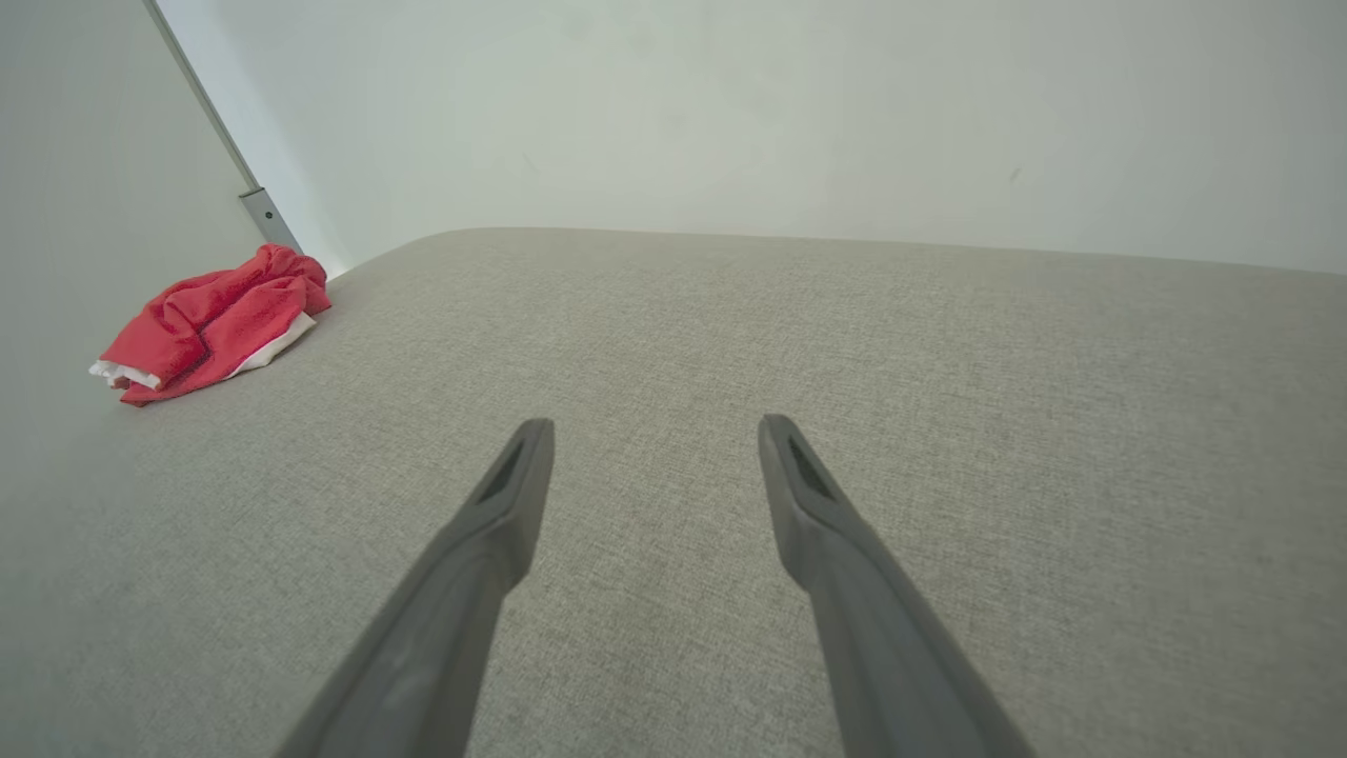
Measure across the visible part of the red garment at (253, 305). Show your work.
Actual span: about 14.7 cm
Edges: (129, 366), (324, 271)
Apparent span = sqrt((324 - 129)^2 + (366 - 271)^2) = 217 px
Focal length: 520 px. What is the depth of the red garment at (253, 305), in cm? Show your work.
Depth = focal length * actual span / apparent span = 520 * 14.7 / 217 = 35.2 cm
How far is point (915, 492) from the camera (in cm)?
16.5
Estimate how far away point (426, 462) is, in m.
0.222
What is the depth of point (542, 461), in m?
0.101
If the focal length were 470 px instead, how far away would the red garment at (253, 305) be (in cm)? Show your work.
Depth = focal length * actual span / apparent span = 470 * 14.7 / 217 = 31.8 cm
